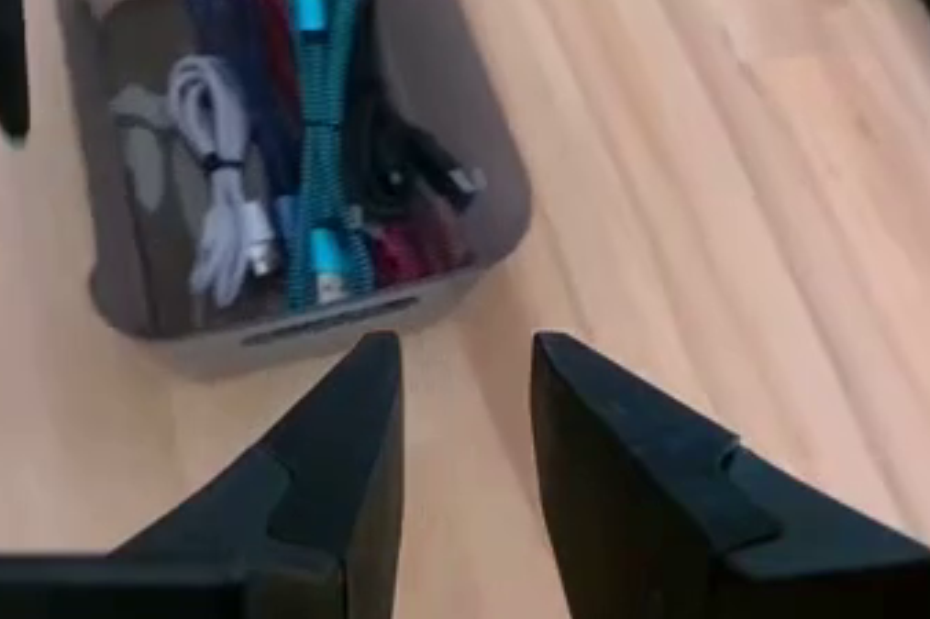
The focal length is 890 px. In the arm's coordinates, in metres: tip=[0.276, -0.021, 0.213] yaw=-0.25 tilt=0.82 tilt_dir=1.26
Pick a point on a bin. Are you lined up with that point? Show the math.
Bin: pixel (105, 39)
Spot straight below the gripper: (375, 553)
Error right in the image ≈ -0.119 m
Error up in the image ≈ 0.205 m
Image right, in the arm's axes = (cos(yaw), sin(yaw)) = (cos(-0.25), sin(-0.25)) = (0.969, -0.247)
Image up, in the arm's axes = (-sin(yaw), cos(yaw)) = (0.247, 0.969)
Move = error right × image right + error up × image up = -0.119 × (0.969, -0.247) + 0.205 × (0.247, 0.969) = (-0.065, 0.228) m
Goal = tip + move = (0.276, -0.021) + (-0.065, 0.228) = (0.211, 0.207) m
Distance to move = √((-0.065)² + 0.228²) = 0.237 m
Lined up (within 0.02 m)? 0.237 ≥ 0.02, so no
